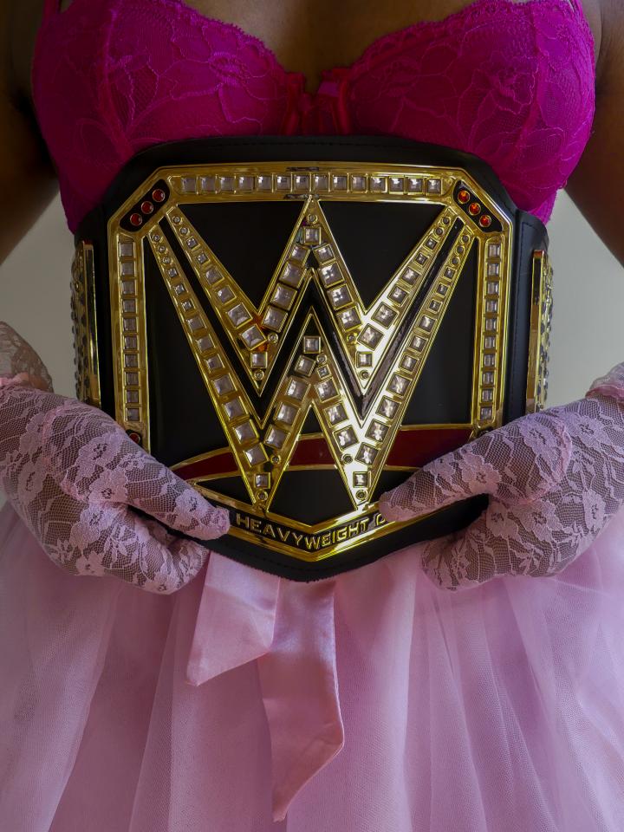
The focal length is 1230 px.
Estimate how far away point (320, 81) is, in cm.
81.1
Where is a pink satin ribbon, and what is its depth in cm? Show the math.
Location: (281, 659)
Endpoints: (226, 557), (315, 773)
Apparent size = sqrt((315 - 226)^2 + (773 - 557)^2) = 234 px
True size ≈ 14.5 cm
Distance from the camera = focal length * true size / apparent size = 1230 * 14.5 / 234 = 76.2 cm
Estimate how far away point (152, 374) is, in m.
0.79
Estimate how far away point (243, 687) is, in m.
0.78
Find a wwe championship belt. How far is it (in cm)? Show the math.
Location: (311, 331)
Endpoints: (75, 314), (547, 348)
Apparent size = sqrt((547 - 75)^2 + (348 - 314)^2) = 473 px
True size ≈ 30.0 cm
Distance from the camera = focal length * true size / apparent size = 1230 * 30.0 / 473 = 78.0 cm
